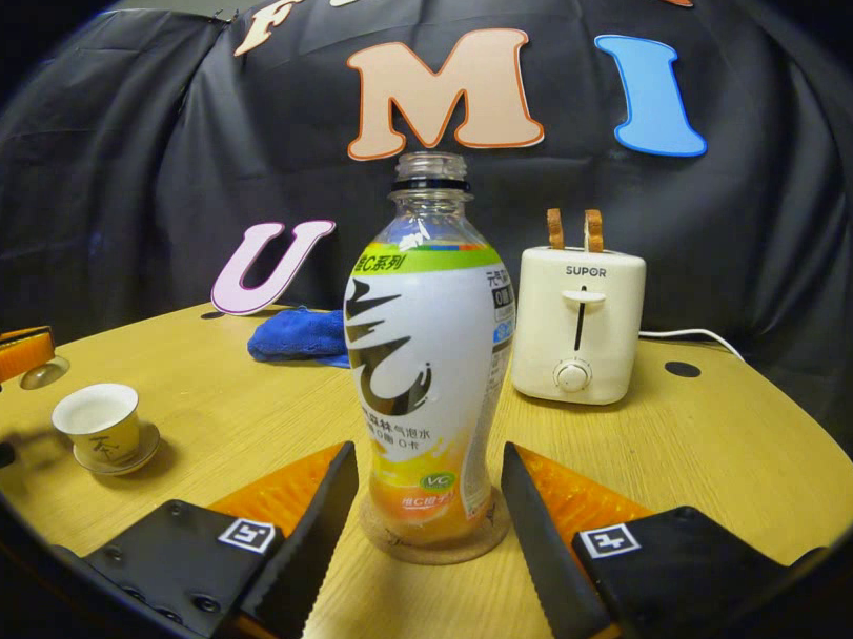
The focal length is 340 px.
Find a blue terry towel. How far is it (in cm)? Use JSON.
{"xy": [299, 333], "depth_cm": 40.1}
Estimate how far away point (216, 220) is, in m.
0.845
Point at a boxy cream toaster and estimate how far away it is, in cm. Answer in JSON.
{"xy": [580, 288], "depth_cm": 29.2}
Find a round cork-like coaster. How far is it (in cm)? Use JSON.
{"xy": [453, 551], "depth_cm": 14.2}
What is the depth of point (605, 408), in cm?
31.0
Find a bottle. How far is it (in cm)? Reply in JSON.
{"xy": [429, 304], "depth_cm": 10.0}
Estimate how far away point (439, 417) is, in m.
0.111
